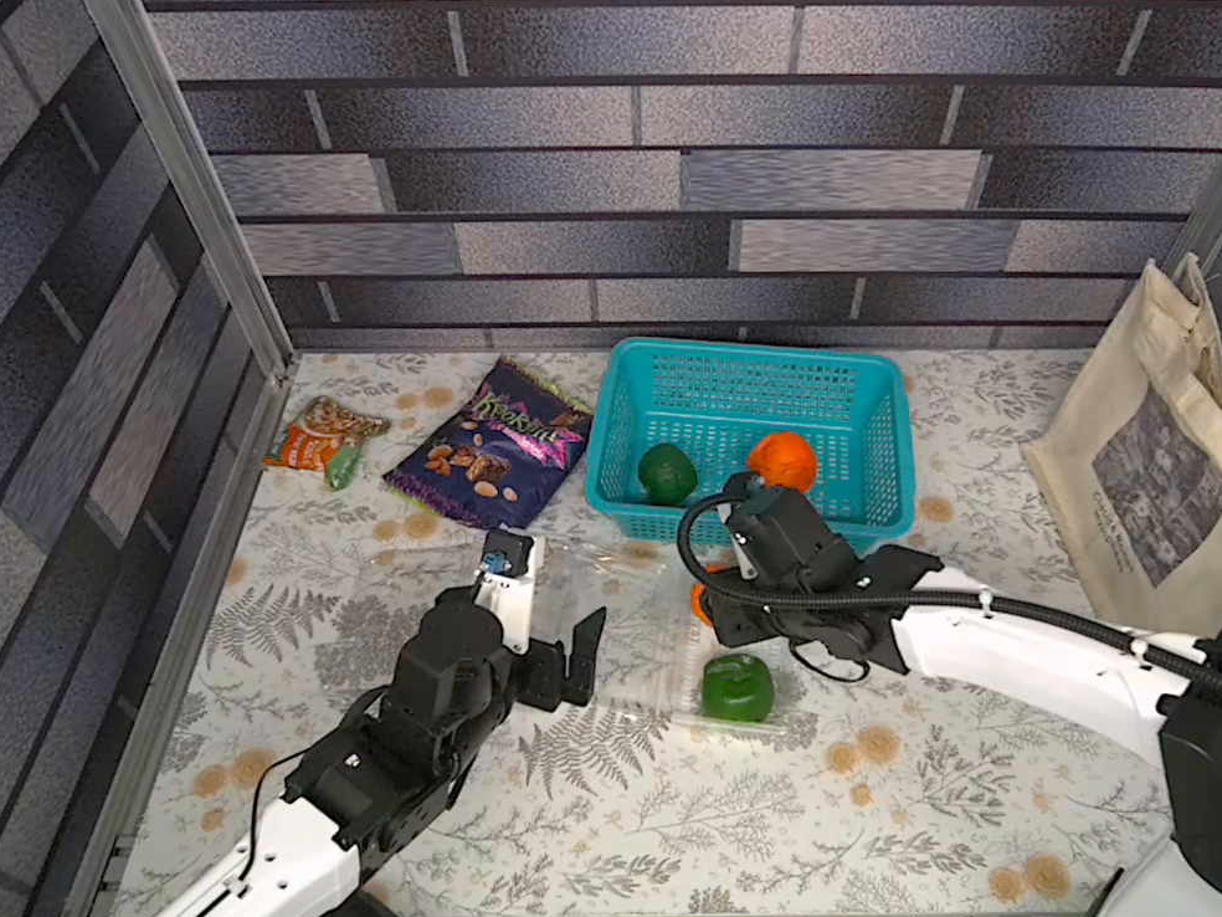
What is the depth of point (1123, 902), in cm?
61.3
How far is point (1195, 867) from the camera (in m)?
0.494
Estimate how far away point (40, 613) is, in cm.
80.2
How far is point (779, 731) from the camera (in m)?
0.888
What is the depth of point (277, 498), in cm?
109.4
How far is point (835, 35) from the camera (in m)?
0.947
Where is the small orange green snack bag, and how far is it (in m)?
(328, 437), 1.091 m
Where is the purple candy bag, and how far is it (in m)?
(498, 457), 1.055 m
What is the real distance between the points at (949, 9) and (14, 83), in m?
0.877
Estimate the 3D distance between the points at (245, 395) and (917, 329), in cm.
92.1
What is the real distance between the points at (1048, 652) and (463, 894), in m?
0.568
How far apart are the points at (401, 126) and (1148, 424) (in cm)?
86.8
